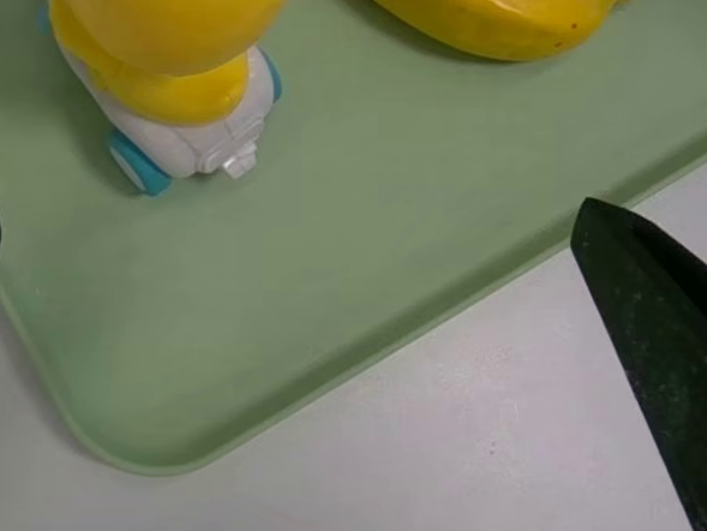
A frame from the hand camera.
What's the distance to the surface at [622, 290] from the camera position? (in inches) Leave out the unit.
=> 4.6
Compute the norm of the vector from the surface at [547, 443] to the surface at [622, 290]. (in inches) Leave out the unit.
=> 7.2
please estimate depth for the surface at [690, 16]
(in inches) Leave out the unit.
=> 12.6
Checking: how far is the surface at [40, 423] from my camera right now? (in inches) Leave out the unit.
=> 9.2
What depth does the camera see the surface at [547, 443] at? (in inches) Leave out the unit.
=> 11.3
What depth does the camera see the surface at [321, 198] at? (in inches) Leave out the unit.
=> 10.5
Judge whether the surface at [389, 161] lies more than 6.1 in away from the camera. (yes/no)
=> Yes.
